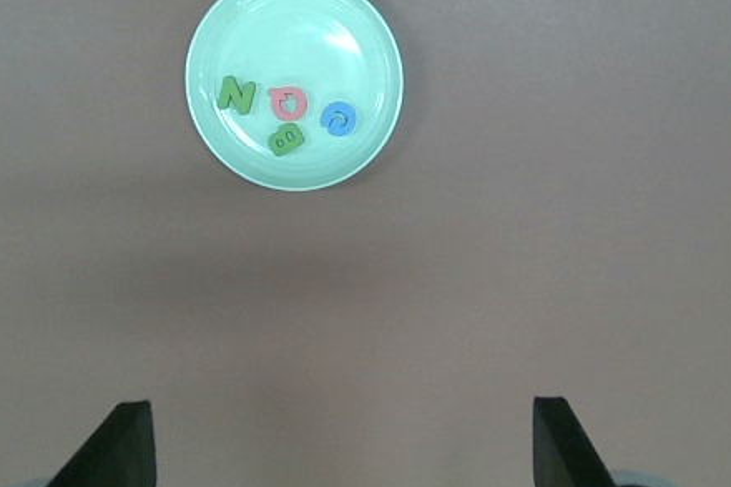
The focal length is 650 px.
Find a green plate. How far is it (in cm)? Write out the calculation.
Location: (299, 25)
Edges: (216, 2), (372, 159)
Apparent span = sqrt((372 - 216)^2 + (159 - 2)^2) = 221 px
Real span ≈ 19.9 cm
Depth = focal length * real span / apparent span = 650 * 19.9 / 221 = 58.5 cm
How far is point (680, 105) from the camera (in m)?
0.603
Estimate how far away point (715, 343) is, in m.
0.641
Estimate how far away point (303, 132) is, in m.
0.612
